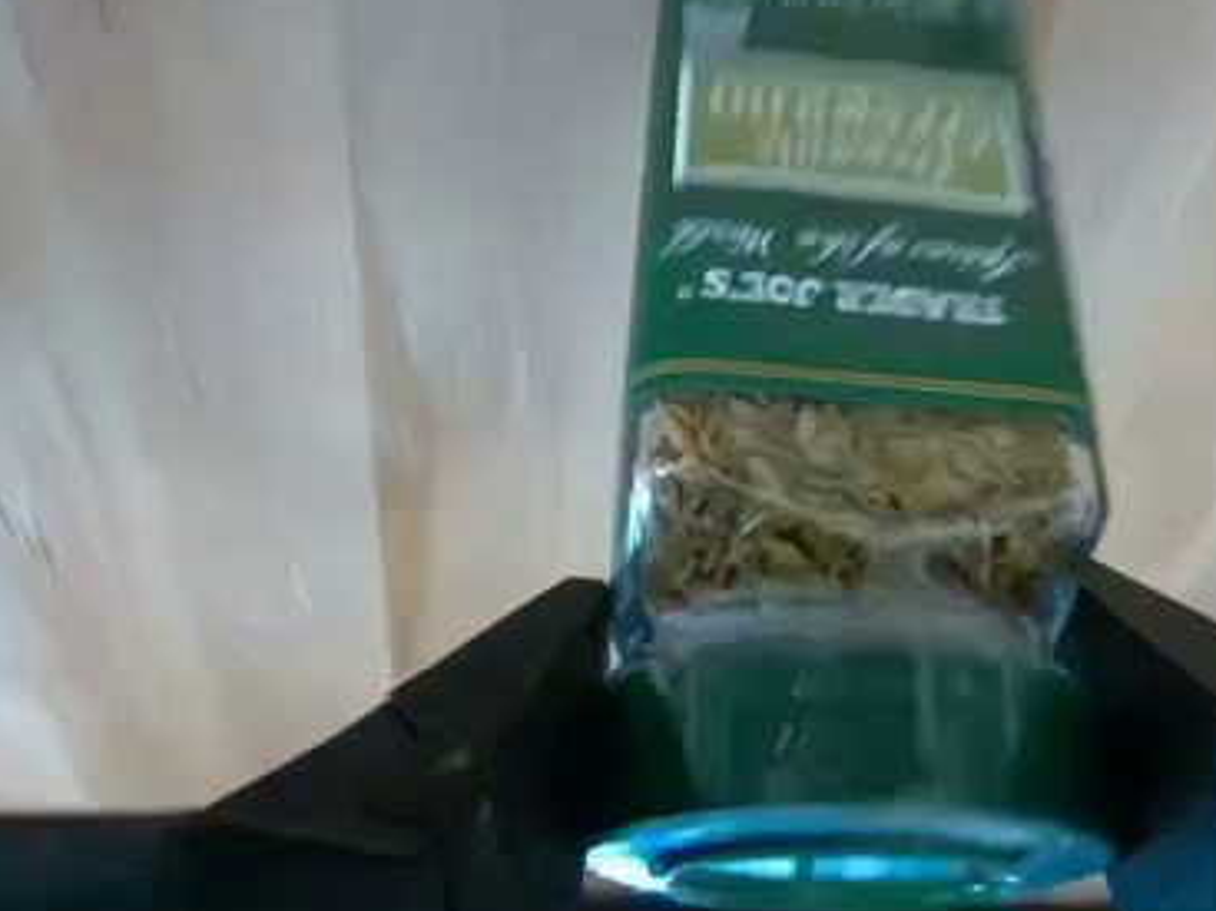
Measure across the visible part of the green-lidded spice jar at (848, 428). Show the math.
Real size ≈ 3.9 cm
Endpoints: (628, 412), (1090, 447)
Size in the image = √((1090 − 628)² + (447 − 412)²) = 463 px
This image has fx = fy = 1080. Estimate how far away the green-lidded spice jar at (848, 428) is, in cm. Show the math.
Depth = focal length × real size ÷ size in the image = 1080 × 3.9 ÷ 463 = 9.1 cm
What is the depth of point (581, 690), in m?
0.082
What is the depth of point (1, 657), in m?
0.252
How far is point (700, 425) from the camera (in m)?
0.087
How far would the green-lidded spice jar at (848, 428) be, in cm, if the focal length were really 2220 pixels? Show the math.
Depth = focal length × real size ÷ size in the image = 2220 × 3.9 ÷ 463 = 18.7 cm
